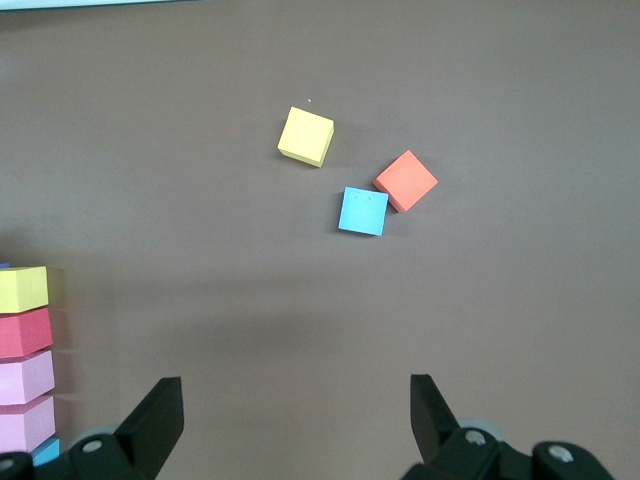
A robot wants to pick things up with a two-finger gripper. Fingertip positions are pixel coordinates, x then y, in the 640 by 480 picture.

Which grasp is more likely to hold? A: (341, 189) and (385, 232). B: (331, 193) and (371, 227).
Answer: A

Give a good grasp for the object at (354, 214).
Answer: [[335, 207], [389, 216]]

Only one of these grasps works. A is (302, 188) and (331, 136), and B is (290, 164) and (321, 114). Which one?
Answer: B

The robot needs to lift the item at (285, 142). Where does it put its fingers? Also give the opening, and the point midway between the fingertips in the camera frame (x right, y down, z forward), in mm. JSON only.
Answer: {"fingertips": [[280, 130], [333, 149]], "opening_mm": 83, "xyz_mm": [-22, -148, 566]}

